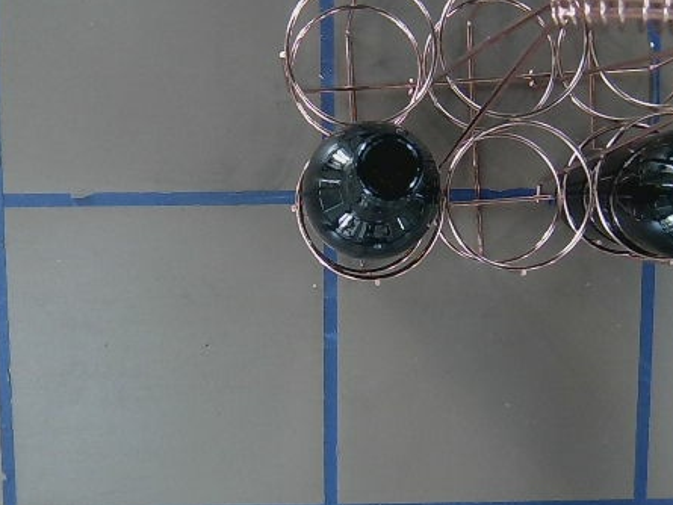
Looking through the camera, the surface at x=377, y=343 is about 52.6 cm away.
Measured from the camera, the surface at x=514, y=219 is 52.2 cm away.
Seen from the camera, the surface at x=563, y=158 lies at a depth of 51.8 cm.
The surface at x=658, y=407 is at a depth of 52.9 cm.
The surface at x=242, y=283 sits 52.3 cm from the camera.
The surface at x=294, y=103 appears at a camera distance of 51.7 cm.
